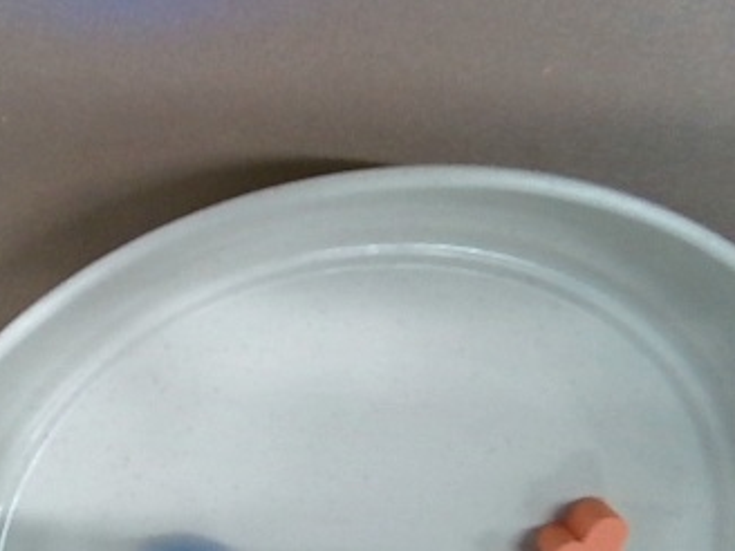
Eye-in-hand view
How far does the surface at (x=173, y=493) lie from the point of view of this shot?

Approx. 164 mm

If you measured straight from the surface at (x=554, y=316) to the surface at (x=274, y=388) with a ruler, what would you get?

Approx. 53 mm

Is the surface at (x=554, y=316) located more distant from the camera compared to the surface at (x=133, y=90)?

Yep

Distance from the surface at (x=234, y=408) to the surface at (x=133, y=90)?

Approx. 60 mm

How far into the scene is the surface at (x=193, y=79), counting from the camera?

Approx. 145 mm

How far away from the viewer does the surface at (x=234, y=408) sit?

Approx. 161 mm

Camera distance of the surface at (x=321, y=231)?

Approx. 148 mm

